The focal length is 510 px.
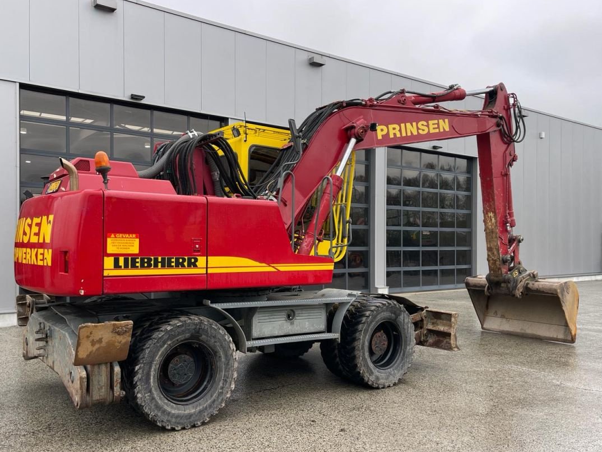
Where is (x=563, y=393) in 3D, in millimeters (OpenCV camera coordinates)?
(2815, 1805, 5519)

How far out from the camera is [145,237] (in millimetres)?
4124

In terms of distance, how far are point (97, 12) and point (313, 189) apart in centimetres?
689

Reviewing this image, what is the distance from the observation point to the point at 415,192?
51.8ft

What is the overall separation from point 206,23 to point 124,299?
26.5 feet

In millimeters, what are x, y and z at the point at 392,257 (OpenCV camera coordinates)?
(2689, 921, 15038)

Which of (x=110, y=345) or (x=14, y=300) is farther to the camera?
(x=14, y=300)

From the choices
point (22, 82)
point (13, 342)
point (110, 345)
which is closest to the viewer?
point (110, 345)

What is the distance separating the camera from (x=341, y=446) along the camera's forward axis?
3920mm

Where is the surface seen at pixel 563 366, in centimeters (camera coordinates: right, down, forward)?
(345, 185, 677)

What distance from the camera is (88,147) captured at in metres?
9.94

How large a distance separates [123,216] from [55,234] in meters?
0.61

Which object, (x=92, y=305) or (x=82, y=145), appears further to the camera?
(x=82, y=145)

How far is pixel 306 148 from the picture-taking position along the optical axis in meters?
5.77

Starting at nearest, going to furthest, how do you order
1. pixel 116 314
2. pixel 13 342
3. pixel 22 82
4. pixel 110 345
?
pixel 110 345 → pixel 116 314 → pixel 13 342 → pixel 22 82

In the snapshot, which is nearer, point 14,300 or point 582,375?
point 582,375

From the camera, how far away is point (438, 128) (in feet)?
23.1

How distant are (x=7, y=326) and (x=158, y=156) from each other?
533 centimetres

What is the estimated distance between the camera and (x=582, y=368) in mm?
6710

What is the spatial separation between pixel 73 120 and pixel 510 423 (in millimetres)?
9076

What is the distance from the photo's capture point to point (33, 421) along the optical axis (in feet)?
14.2

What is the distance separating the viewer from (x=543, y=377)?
6188 mm

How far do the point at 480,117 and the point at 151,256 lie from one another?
5.60 metres
